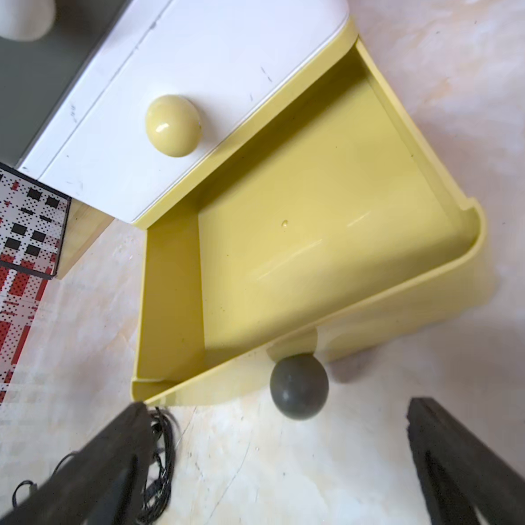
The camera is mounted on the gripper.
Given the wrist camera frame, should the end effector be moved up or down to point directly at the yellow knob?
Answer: up
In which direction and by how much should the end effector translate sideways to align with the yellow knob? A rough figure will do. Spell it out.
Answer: left: five centimetres
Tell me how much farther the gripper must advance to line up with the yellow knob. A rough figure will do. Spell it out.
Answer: ten centimetres
